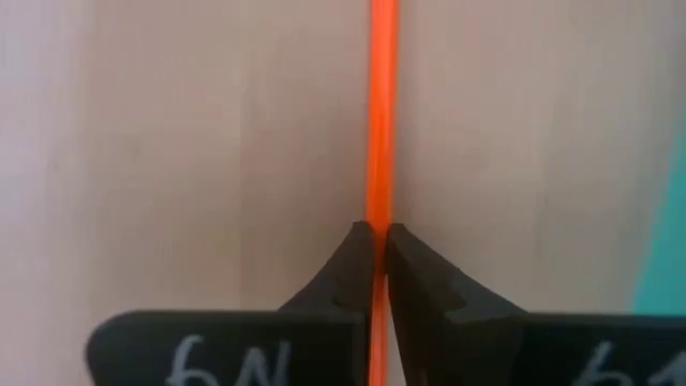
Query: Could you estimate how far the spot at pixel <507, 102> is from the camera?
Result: Somewhere near 10 centimeters.
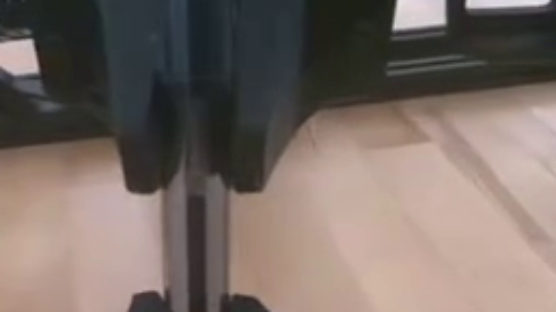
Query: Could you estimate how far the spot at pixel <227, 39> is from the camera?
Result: Somewhere near 10 centimeters.
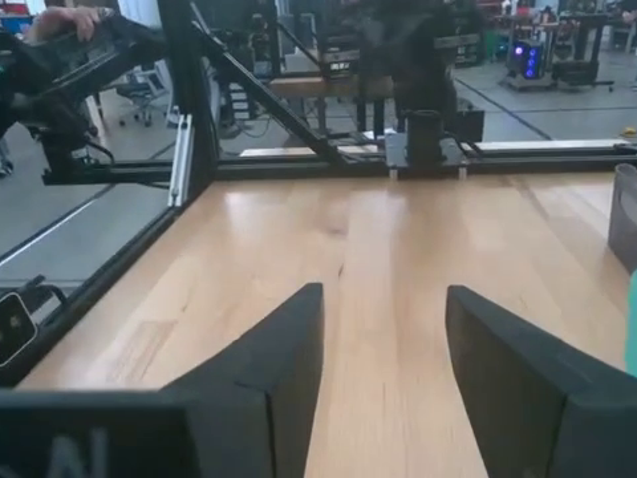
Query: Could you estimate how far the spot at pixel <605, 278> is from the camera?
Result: Somewhere near 39 centimeters.
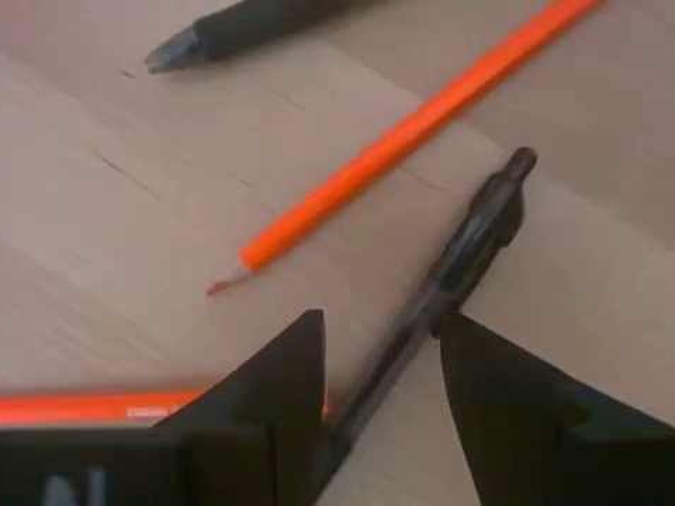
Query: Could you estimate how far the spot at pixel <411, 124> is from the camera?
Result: Somewhere near 12 centimeters.
